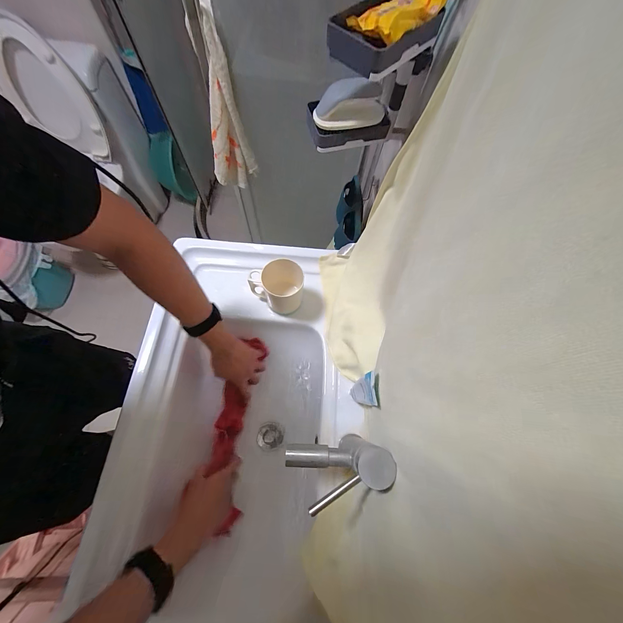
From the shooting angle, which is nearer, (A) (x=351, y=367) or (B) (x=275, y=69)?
(A) (x=351, y=367)

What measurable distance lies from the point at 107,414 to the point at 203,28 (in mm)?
867

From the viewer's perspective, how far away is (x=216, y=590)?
0.410 metres

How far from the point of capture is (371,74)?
0.993 feet

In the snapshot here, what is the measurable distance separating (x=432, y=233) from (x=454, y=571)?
0.425 m

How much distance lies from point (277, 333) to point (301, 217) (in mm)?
636

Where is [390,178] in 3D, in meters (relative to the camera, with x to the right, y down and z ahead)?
(0.128, -0.215, 0.423)

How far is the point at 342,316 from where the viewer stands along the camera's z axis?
546 mm

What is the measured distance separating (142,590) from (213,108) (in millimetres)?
837

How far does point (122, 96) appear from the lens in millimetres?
1176

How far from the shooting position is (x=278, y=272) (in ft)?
1.654

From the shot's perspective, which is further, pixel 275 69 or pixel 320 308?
pixel 275 69

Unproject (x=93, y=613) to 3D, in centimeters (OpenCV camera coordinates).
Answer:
(-22.3, 30.9, 26.9)

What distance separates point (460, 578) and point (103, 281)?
164.9 cm

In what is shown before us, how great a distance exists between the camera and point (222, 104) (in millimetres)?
583

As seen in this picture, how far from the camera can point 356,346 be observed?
1.686 ft

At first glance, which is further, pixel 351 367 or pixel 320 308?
pixel 320 308

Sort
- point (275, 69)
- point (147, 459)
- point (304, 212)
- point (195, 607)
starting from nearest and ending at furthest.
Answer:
point (195, 607)
point (147, 459)
point (275, 69)
point (304, 212)

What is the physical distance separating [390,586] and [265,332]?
1.500ft

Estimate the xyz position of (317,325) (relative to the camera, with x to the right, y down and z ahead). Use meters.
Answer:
(0.013, 0.030, 0.567)

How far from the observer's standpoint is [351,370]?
513mm

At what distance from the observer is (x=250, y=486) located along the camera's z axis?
0.540 m

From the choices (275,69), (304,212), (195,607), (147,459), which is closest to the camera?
(195,607)
